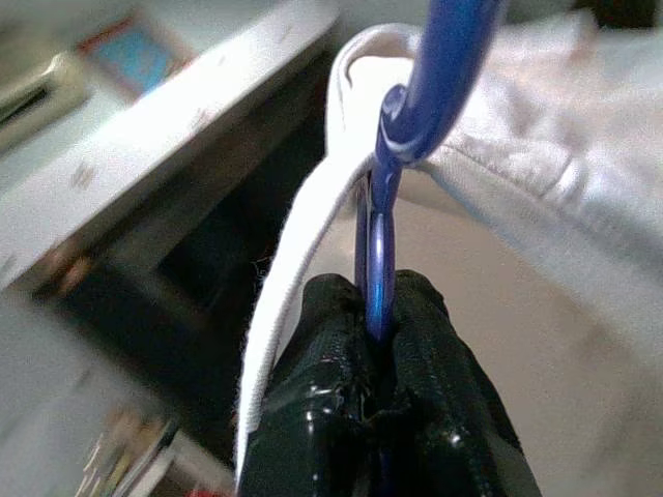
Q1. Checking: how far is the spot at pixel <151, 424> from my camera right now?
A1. About 0.852 meters.

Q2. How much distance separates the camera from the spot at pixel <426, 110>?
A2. About 0.067 meters.

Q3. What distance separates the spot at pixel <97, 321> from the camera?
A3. About 0.886 meters.

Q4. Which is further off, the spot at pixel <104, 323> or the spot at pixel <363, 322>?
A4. The spot at pixel <104, 323>.

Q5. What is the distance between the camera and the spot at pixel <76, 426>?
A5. About 0.844 meters.

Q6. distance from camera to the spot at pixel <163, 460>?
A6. About 0.809 meters.

